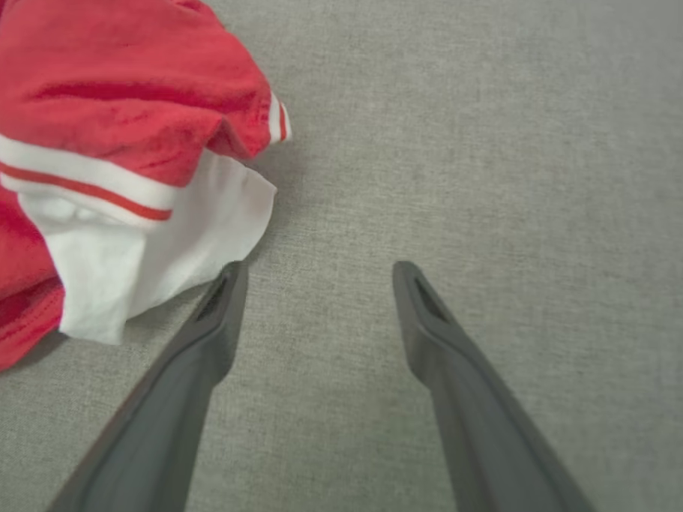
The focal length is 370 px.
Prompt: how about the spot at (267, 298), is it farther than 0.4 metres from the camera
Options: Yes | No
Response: No

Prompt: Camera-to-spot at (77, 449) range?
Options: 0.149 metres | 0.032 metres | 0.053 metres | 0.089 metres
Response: 0.149 metres

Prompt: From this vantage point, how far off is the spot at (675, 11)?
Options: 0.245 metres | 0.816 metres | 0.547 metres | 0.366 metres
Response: 0.245 metres

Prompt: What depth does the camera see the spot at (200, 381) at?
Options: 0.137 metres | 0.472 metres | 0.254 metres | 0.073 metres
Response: 0.073 metres

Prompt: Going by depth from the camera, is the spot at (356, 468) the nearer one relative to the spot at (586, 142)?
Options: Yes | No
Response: Yes

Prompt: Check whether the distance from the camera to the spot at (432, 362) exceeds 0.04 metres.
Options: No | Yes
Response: Yes

